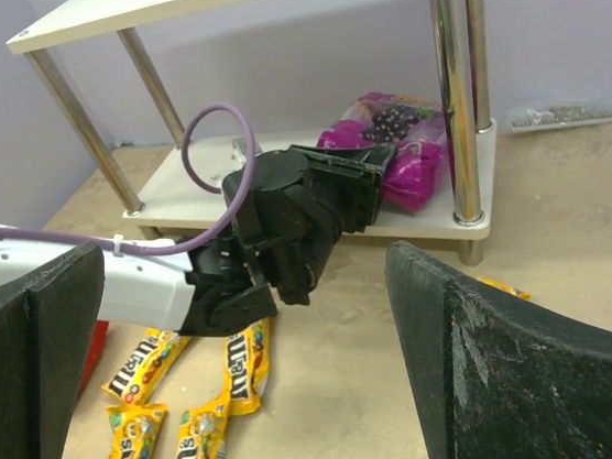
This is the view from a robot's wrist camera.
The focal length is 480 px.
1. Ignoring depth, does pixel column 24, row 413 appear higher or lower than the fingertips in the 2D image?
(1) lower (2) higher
1
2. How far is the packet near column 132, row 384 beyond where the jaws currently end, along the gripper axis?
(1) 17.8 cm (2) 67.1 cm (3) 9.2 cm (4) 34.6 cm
3
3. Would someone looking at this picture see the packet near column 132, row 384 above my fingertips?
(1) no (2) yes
1
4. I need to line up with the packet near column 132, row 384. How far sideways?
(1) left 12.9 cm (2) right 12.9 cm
1
